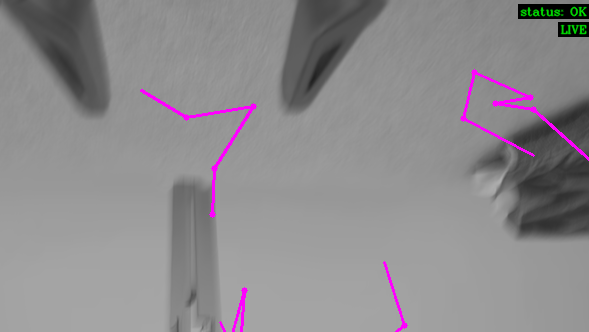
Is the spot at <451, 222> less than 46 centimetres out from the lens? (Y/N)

N

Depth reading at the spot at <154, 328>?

63.7 centimetres

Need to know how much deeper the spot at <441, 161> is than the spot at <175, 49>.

20.4 centimetres

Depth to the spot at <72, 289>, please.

61.2 centimetres

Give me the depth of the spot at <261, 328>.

70.0 centimetres

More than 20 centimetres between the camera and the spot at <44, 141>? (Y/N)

Y

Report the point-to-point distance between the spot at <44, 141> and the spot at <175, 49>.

16.7 centimetres

